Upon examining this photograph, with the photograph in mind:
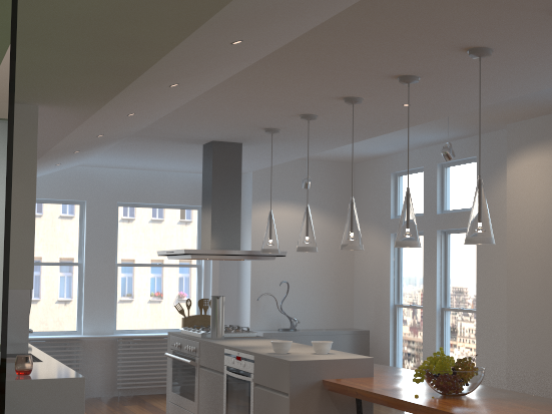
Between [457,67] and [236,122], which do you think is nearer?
[457,67]

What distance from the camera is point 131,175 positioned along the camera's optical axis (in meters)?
10.3

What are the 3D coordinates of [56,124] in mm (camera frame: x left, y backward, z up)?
(1321, -5562, 496)

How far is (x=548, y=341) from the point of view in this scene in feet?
23.0

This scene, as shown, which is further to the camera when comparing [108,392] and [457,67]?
[108,392]

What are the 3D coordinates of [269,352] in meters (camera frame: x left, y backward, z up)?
(0.04, -6.19, -1.01)

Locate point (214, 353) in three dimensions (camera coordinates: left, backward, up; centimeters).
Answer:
(47, -700, -114)

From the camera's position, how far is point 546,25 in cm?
398

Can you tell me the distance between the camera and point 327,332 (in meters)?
9.97

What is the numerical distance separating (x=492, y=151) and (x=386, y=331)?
8.80 feet

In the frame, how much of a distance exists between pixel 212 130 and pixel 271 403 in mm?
2437

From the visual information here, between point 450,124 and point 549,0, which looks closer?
point 549,0

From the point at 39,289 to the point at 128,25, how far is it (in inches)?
280

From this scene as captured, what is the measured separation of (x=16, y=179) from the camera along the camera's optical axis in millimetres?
4850

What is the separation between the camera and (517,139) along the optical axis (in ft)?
24.7

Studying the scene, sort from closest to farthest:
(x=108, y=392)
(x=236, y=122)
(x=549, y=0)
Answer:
(x=549, y=0)
(x=236, y=122)
(x=108, y=392)

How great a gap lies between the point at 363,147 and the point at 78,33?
6.13 meters

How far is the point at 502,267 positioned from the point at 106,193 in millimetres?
4582

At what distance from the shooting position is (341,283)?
10535 millimetres

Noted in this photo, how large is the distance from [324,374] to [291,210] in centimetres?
480

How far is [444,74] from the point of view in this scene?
198 inches

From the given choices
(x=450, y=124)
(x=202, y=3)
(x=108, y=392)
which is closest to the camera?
(x=202, y=3)

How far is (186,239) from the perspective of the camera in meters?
10.6
